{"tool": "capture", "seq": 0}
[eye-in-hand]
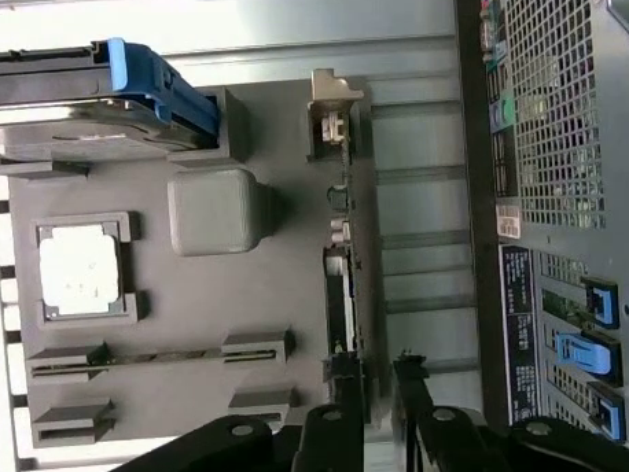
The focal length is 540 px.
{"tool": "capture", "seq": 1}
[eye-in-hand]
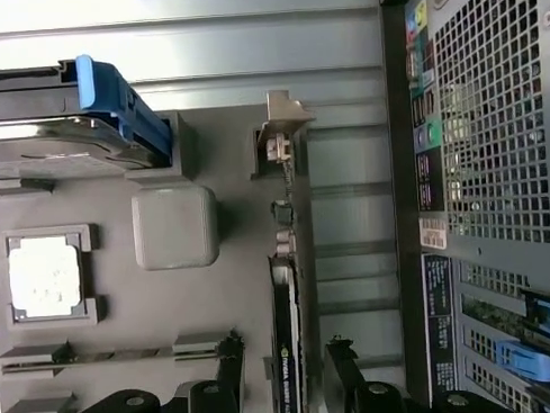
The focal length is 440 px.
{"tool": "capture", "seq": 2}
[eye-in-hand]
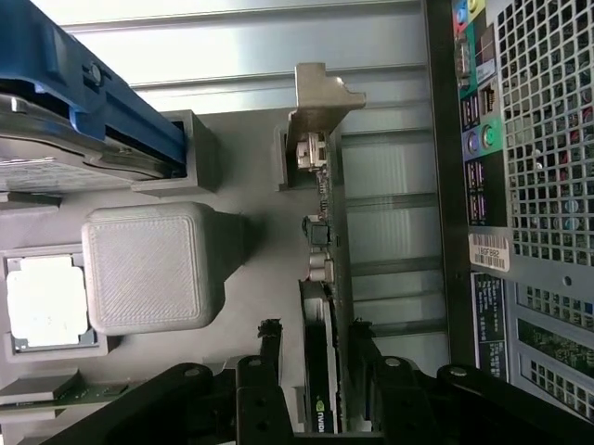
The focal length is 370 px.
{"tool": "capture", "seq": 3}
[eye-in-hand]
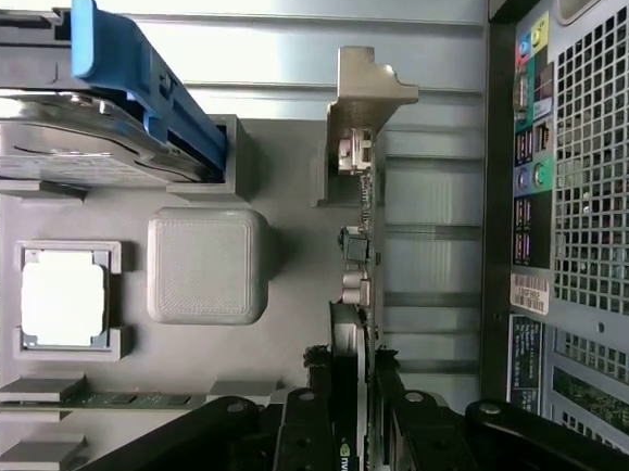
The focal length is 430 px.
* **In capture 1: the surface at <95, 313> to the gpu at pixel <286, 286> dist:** 13 cm
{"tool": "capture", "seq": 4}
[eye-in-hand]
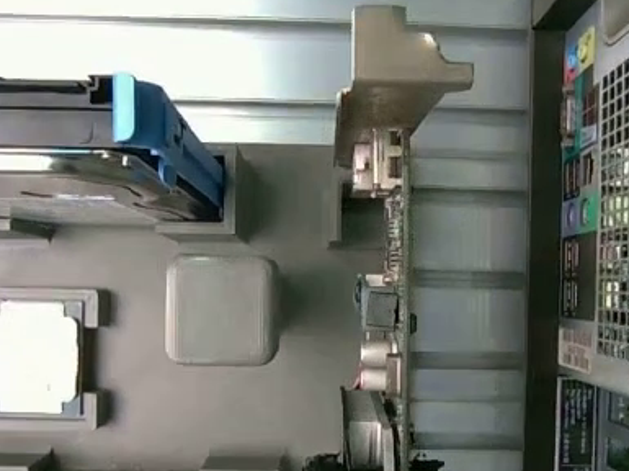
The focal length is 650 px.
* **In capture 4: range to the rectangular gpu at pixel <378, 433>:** 15 cm
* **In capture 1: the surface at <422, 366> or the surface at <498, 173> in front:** The surface at <498, 173>
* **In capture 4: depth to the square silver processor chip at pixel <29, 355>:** 29 cm
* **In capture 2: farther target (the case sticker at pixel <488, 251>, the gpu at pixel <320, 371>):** The case sticker
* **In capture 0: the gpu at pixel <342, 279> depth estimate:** 25 cm
